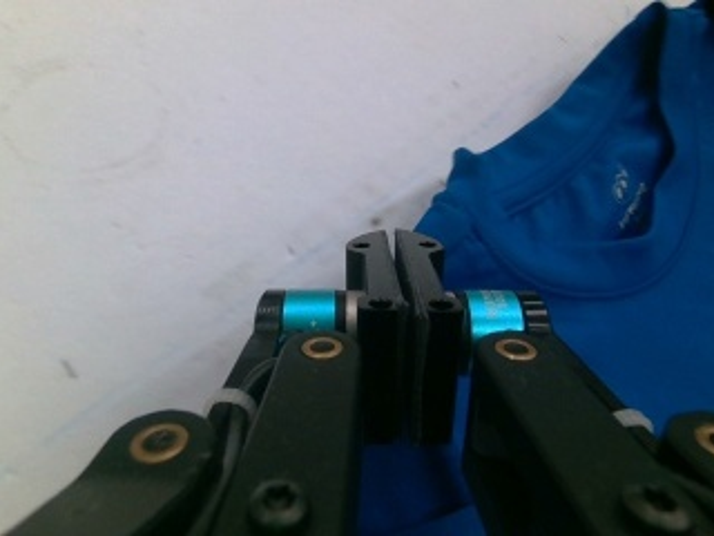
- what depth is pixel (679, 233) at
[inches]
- 6.8 inches
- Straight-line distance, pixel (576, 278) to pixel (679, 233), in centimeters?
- 5.2 centimeters
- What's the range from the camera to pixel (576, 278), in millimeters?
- 154 millimeters
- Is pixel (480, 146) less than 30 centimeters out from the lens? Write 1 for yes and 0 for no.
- 1
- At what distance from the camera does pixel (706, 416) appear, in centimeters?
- 6.2 centimeters
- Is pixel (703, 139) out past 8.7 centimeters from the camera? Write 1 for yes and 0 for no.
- 1
